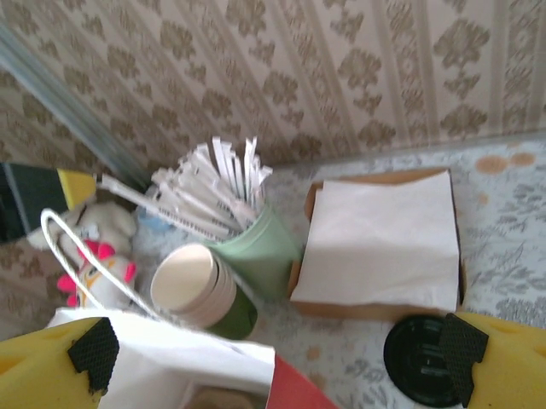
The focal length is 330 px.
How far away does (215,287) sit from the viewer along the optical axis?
1.277ft

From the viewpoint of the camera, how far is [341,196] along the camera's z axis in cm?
52.3

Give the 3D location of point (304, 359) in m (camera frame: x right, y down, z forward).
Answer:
(0.039, 0.203, 0.433)

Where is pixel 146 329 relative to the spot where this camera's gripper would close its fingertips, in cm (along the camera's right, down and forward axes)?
(-10.3, 6.3, 16.8)

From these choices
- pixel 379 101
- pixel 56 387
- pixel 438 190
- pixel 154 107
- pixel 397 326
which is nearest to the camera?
pixel 56 387

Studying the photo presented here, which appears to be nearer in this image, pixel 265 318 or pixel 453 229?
pixel 453 229

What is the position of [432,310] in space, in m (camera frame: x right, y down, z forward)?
(0.168, 0.114, 0.355)

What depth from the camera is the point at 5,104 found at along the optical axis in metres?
0.663

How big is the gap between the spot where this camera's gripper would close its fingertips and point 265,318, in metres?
0.424

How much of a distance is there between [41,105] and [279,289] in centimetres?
66.3

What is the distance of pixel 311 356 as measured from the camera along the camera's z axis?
17.01 inches

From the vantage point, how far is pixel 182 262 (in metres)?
0.416

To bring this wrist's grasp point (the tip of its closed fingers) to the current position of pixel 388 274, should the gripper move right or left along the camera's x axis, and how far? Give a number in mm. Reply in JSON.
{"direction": "right", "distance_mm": 137}

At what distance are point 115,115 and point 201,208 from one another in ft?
1.643

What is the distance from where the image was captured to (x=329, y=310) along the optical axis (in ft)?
1.404

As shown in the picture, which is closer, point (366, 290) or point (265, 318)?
point (366, 290)

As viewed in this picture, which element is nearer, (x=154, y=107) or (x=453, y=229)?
(x=453, y=229)

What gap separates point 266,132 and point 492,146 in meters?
0.401

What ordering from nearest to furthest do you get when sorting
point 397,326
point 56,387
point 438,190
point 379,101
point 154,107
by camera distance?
point 56,387
point 397,326
point 438,190
point 379,101
point 154,107

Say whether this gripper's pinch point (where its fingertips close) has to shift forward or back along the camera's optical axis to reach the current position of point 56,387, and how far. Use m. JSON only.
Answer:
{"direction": "back", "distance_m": 0.024}

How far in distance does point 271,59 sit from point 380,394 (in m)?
0.507

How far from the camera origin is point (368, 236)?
0.464 metres

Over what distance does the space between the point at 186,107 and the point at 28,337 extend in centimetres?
66.4

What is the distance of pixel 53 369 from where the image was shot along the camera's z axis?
6.9 centimetres

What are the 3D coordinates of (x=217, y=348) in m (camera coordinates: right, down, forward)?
(-0.039, 0.098, 0.225)

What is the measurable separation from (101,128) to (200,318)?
61.8 cm

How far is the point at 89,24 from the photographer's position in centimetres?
58.7
